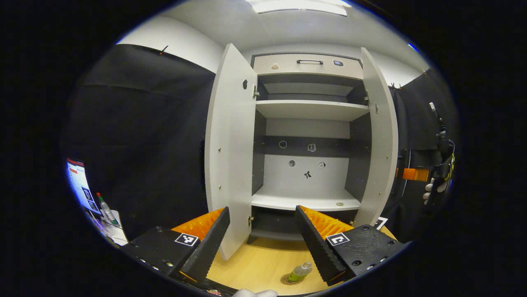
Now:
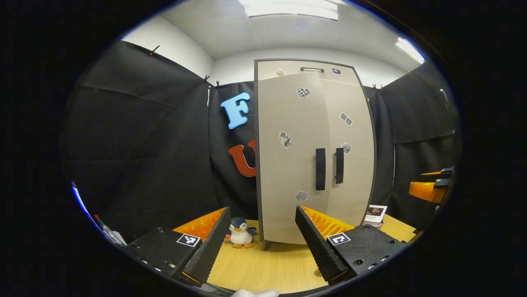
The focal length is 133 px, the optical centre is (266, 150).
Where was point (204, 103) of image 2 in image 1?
hidden
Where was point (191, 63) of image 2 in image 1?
[202, 59]
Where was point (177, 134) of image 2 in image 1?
[187, 125]
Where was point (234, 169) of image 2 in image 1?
hidden
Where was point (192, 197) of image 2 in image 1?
[196, 184]
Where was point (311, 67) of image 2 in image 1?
[309, 59]
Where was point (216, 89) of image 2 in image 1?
hidden
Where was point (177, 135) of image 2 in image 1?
[186, 126]
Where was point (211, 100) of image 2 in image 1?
hidden
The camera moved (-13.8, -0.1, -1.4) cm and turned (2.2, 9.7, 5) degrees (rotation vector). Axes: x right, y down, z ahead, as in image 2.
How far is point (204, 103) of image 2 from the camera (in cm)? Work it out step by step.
In image 1: hidden, so can't triangulate
Estimated depth: about 105.1 cm
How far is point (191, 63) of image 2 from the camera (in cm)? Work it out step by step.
In image 1: (202, 59)
Lens distortion: too large to triangulate
Estimated depth: about 106.0 cm
